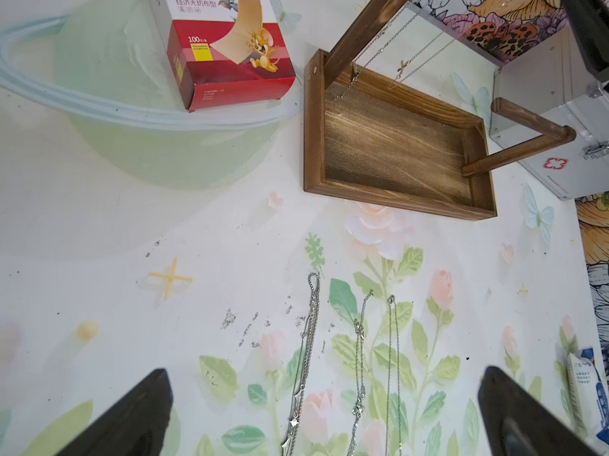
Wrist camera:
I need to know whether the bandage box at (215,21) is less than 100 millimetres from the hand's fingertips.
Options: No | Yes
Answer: No
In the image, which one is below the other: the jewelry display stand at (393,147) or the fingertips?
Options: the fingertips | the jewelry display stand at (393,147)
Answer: the fingertips
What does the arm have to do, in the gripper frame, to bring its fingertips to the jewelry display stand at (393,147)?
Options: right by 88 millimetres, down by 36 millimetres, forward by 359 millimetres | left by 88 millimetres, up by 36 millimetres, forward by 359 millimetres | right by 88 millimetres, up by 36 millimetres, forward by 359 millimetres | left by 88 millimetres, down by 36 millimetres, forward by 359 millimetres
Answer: right by 88 millimetres, down by 36 millimetres, forward by 359 millimetres
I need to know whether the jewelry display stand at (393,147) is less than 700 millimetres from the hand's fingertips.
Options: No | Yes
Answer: Yes
